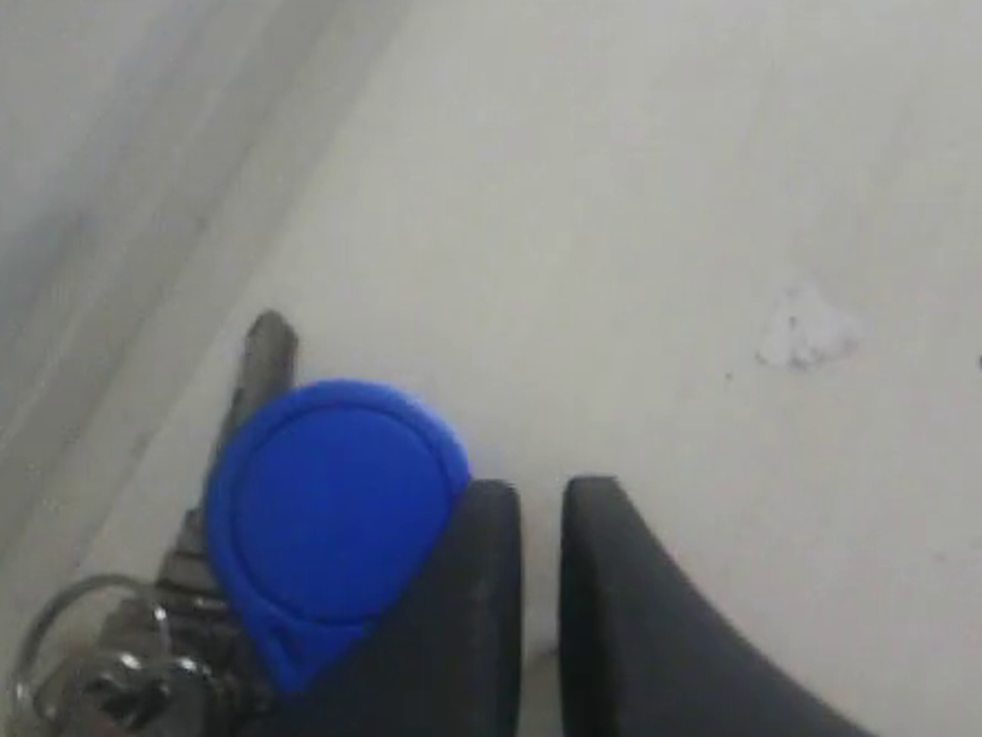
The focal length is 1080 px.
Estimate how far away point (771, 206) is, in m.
0.138
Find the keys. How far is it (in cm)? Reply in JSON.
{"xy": [122, 680], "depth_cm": 12.7}
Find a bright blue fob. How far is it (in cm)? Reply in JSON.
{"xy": [329, 508], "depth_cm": 12.8}
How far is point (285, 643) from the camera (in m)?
0.125
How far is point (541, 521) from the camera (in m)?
0.132
